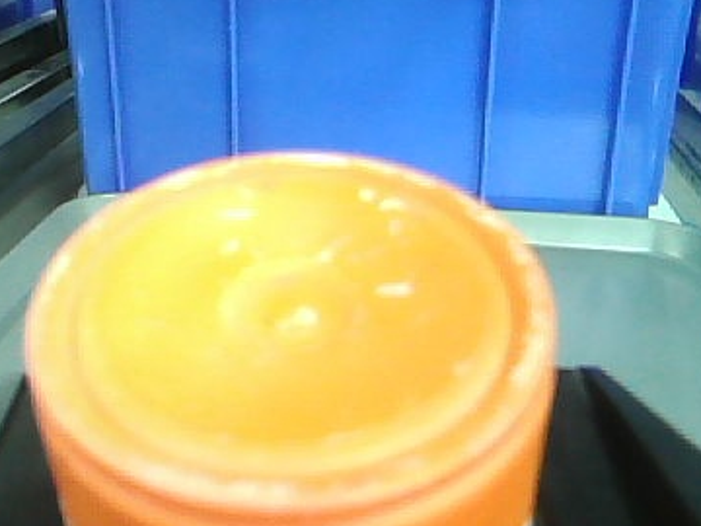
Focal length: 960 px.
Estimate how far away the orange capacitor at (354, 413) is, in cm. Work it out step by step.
Real size ≈ 4.2 cm
Opposite edges: (34, 413), (550, 413)
Size in the image = 550 − 34 = 516 px
Distance from the camera = focal length × real size ÷ size in the image = 960 × 4.2 ÷ 516 = 7.8 cm
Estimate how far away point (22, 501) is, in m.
0.091
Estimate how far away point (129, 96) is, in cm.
54.7
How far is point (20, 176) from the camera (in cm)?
63.9
